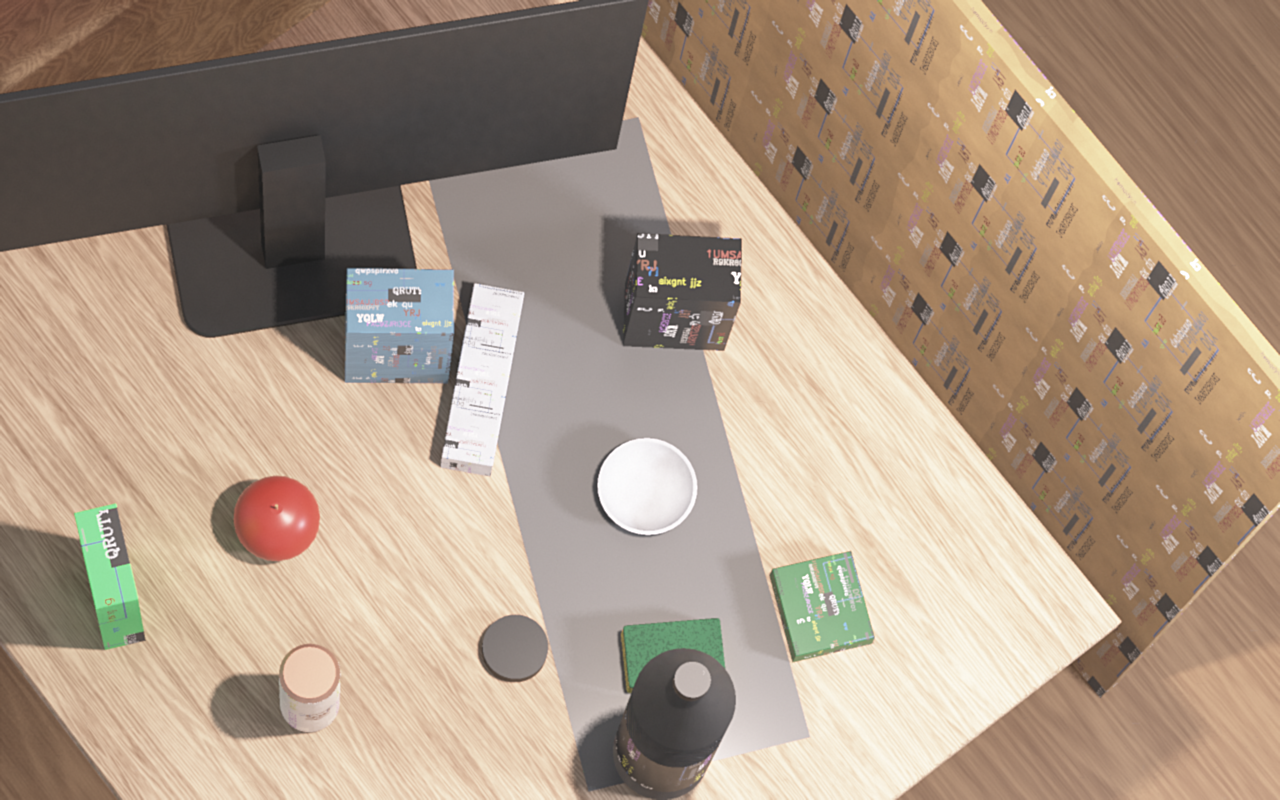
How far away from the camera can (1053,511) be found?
4.171m

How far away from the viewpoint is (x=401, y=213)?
3741 mm

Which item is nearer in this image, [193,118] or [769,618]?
[193,118]

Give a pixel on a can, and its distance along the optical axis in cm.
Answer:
(309, 687), 348.5 cm

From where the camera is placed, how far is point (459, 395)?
3667 millimetres

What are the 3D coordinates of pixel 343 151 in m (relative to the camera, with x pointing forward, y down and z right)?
(3.528, -0.217, -0.259)

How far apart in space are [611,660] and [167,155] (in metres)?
0.618

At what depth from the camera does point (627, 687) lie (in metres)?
3.632

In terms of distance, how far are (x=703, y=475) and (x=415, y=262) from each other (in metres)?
0.332

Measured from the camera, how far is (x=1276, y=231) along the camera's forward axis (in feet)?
15.109

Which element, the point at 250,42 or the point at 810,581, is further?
the point at 250,42

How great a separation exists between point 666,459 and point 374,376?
0.911 ft

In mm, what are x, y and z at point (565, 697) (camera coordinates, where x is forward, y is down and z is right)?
(3637, 268, -67)

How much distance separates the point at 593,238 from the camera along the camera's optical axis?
3.759 m

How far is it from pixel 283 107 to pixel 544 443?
1.548 ft

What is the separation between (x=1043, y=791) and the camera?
4404 mm

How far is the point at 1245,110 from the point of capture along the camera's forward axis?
464.3 centimetres

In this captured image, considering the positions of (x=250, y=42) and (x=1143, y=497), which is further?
(x=250, y=42)
